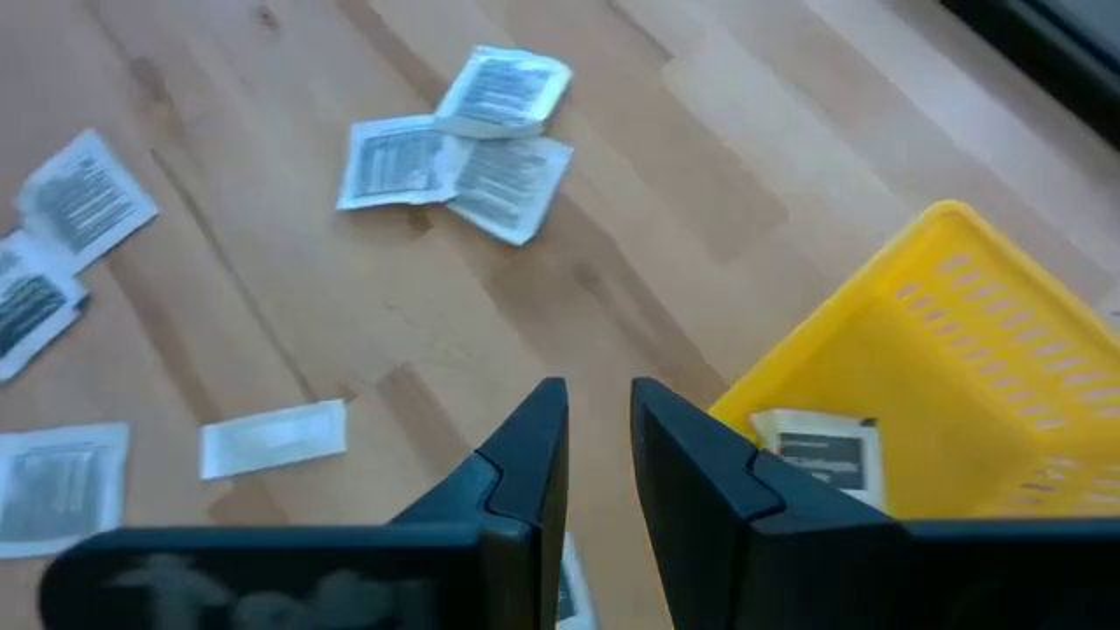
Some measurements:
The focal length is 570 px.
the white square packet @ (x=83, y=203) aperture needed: 5 centimeters
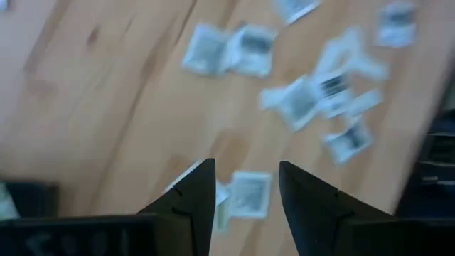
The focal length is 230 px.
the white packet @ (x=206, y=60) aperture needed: 5 centimeters
